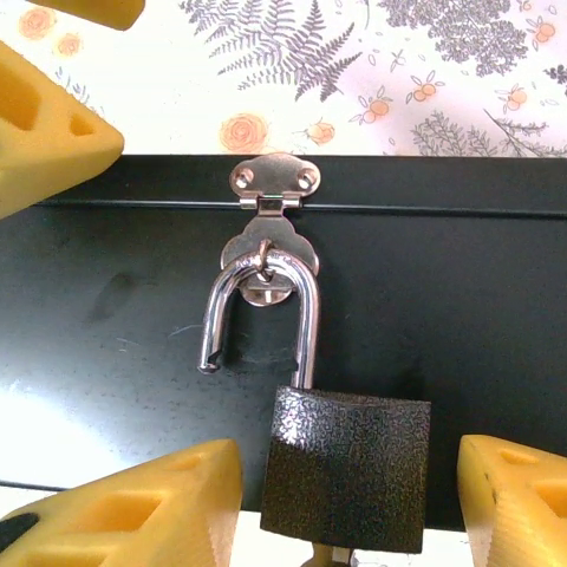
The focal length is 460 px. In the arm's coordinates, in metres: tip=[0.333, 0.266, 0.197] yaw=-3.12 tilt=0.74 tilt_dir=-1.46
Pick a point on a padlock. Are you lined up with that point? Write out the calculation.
Padlock: at (343, 455)
Where the gripper would land, going straight down: (349, 458)
Gap right in the image: about 0.000 m
Gap up in the image: about 0.002 m
Image right, in the arm's axes = (cos(yaw), sin(yaw)) = (cos(-3.12), sin(-3.12)) = (-1.000, -0.022)
Image up, in the arm's axes = (-sin(yaw), cos(yaw)) = (0.022, -1.000)
Move = gap right * image right + gap up * image up = 0.000 * (-1.000, -0.022) + 0.002 * (0.022, -1.000) = (0.000, -0.002) m
Goal = tip + move = (0.333, 0.266) + (0.000, -0.002) = (0.333, 0.264) m
Length of the move = sqrt(0.000^2 + (-0.002)^2) = 0.002 m
Lined up (within 0.02 m)? 0.002 < 0.02, so yes
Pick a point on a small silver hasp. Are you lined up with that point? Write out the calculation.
Small silver hasp: at (273, 180)
Where the gripper would land, going straight down: (349, 458)
Gap right in the image: about -0.018 m
Gap up in the image: about 0.064 m
Image right, in the arm's axes = (cos(yaw), sin(yaw)) = (cos(-3.12), sin(-3.12)) = (-1.000, -0.022)
Image up, in the arm's axes = (-sin(yaw), cos(yaw)) = (0.022, -1.000)
Move = gap right * image right + gap up * image up = -0.018 * (-1.000, -0.022) + 0.064 * (0.022, -1.000) = (0.019, -0.064) m
Goal = tip + move = (0.333, 0.266) + (0.019, -0.064) = (0.352, 0.202) m
Length of the move = sqrt(0.019^2 + (-0.064)^2) = 0.067 m
Lined up (within 0.02 m)? 0.067 >= 0.02, so no
